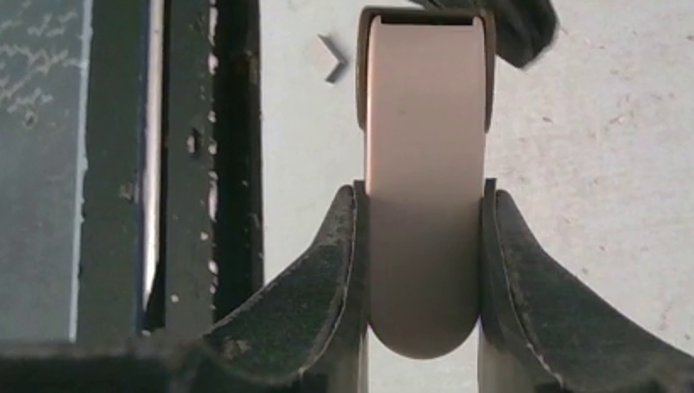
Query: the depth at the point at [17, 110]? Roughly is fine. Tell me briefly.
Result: Roughly 542 millimetres.
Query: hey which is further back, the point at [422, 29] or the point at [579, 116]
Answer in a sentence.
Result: That would be the point at [579, 116].
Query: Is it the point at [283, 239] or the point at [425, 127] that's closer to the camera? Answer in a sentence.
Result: The point at [425, 127] is closer.
